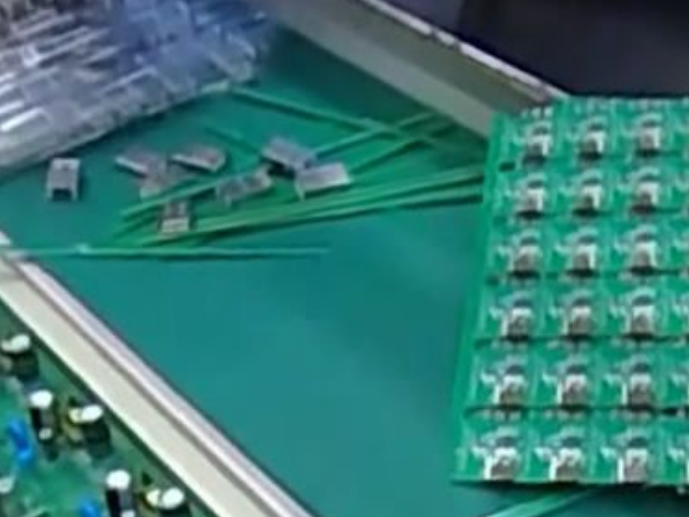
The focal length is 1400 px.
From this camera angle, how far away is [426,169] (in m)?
0.629

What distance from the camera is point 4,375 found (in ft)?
1.805

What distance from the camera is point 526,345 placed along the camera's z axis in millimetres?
503

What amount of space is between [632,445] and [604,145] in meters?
0.138

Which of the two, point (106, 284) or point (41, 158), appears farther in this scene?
point (41, 158)

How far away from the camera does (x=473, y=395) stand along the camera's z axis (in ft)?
1.625

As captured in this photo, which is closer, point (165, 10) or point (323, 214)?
point (323, 214)

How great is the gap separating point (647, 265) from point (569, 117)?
86mm

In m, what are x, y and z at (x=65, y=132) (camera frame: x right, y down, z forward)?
(-0.134, -0.060, 0.668)

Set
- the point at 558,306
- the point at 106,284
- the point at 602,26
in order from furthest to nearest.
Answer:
the point at 602,26, the point at 106,284, the point at 558,306

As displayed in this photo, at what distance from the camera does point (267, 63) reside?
0.717m

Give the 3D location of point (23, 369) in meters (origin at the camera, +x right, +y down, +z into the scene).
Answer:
(-0.126, 0.043, 0.551)

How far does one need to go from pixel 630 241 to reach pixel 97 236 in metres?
0.234

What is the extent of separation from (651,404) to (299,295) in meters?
0.164

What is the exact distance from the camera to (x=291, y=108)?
69.6 centimetres

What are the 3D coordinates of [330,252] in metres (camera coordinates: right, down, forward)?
(-0.006, -0.003, 0.594)

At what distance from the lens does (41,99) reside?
700 millimetres

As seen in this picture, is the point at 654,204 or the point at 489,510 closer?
the point at 489,510

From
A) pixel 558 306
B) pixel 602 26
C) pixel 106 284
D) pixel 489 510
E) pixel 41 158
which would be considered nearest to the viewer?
pixel 489 510

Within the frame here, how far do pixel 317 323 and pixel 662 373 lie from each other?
0.149 meters

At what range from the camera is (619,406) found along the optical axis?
474mm

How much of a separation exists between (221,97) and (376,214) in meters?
0.144

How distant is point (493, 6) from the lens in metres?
0.778
